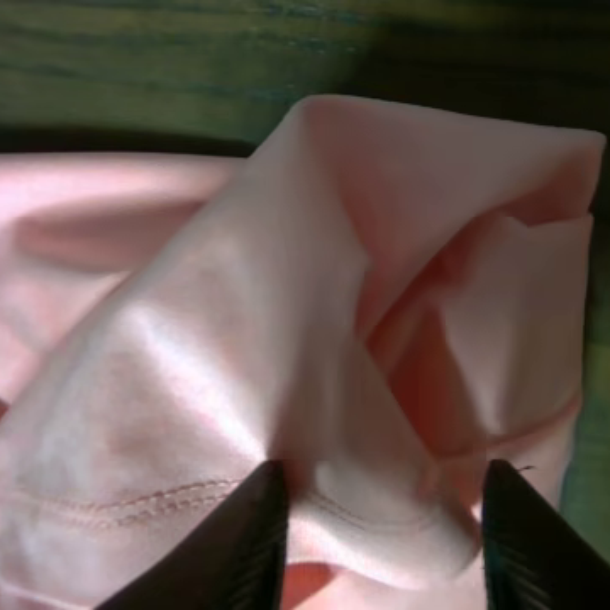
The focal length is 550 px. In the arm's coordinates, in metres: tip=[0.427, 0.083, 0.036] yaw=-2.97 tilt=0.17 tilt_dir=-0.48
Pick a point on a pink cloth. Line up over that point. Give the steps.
Pink cloth: pixel (302, 304)
Spot straight below the gripper: (385, 504)
Gap right in the image ~ -0.013 m
Gap up in the image ~ 0.036 m
Image right, in the arm's axes = (cos(yaw), sin(yaw)) = (cos(-2.97), sin(-2.97)) = (-0.985, -0.171)
Image up, in the arm's axes = (-sin(yaw), cos(yaw)) = (0.171, -0.985)
Move = gap right * image right + gap up * image up = -0.013 * (-0.985, -0.171) + 0.036 * (0.171, -0.985) = (0.019, -0.033) m
Goal = tip + move = (0.427, 0.083) + (0.019, -0.033) = (0.446, 0.050) m
Length of the move = sqrt(0.019**2 + (-0.033)**2) = 0.038 m
Lined up before the move (within 0.02 m)? 0.038 >= 0.02, so no
